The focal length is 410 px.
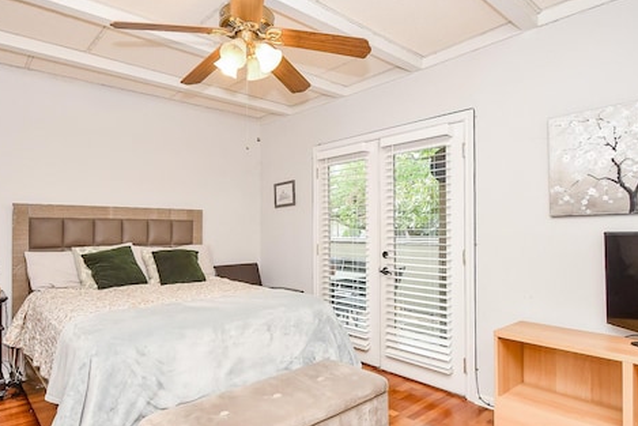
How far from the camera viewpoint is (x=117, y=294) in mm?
2927

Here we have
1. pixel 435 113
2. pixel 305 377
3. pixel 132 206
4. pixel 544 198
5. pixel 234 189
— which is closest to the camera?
pixel 305 377

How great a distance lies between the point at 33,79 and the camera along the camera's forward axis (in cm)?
358

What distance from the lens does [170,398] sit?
1.97m

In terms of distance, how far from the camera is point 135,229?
4061mm

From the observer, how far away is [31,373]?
2845 millimetres

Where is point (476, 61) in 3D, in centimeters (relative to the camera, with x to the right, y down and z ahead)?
(118, -113, 318)

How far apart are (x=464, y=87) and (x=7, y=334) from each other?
399 cm

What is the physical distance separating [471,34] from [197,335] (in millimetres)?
2778

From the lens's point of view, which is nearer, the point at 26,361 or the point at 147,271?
the point at 26,361

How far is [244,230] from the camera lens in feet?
16.5

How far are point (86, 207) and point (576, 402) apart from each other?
4109 millimetres

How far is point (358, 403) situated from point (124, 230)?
2939 mm

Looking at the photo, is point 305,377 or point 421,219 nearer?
point 305,377

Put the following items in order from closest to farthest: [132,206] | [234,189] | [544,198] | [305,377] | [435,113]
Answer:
1. [305,377]
2. [544,198]
3. [435,113]
4. [132,206]
5. [234,189]

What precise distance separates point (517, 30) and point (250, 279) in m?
3.50

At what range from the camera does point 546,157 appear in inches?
110

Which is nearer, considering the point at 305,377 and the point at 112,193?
the point at 305,377

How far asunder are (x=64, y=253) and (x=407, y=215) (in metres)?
2.96

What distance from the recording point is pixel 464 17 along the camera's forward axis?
2.86m

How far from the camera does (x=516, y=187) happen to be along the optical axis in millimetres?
2935

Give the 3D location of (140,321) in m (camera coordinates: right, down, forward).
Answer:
(-0.94, 0.58, 2.15)

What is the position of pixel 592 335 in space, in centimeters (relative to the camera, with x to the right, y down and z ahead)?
(160, 72, 247)
